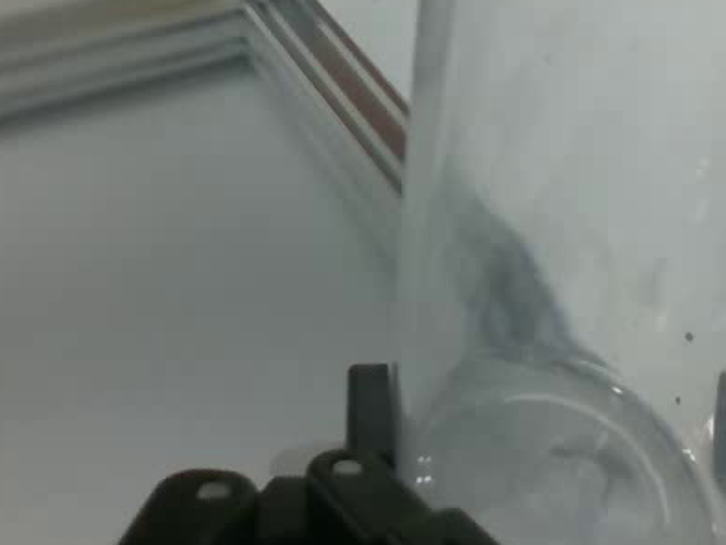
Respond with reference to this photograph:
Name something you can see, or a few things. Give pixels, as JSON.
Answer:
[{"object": "jar", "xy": [667, 140]}]

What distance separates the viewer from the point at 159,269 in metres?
0.830

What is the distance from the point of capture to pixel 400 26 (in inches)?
24.73

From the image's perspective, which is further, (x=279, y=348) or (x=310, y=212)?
(x=310, y=212)

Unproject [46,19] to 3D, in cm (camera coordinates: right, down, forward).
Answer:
(-27.6, -22.2, 97.0)

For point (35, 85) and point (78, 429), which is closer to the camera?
point (78, 429)

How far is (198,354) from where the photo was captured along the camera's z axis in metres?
0.773

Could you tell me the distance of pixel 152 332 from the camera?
2.581 feet

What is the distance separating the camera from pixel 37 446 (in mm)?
718

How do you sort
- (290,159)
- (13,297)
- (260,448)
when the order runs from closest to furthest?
(260,448) → (13,297) → (290,159)

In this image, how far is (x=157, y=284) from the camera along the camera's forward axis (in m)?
0.819

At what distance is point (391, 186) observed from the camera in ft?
2.692

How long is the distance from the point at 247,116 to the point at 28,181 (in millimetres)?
190

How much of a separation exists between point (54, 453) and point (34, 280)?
0.520ft

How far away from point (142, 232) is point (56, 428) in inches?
7.33

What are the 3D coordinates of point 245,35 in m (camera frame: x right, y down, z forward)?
(-0.107, -0.216, 1.005)

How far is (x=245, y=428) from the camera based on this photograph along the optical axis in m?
0.731

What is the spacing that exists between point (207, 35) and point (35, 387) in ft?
1.278
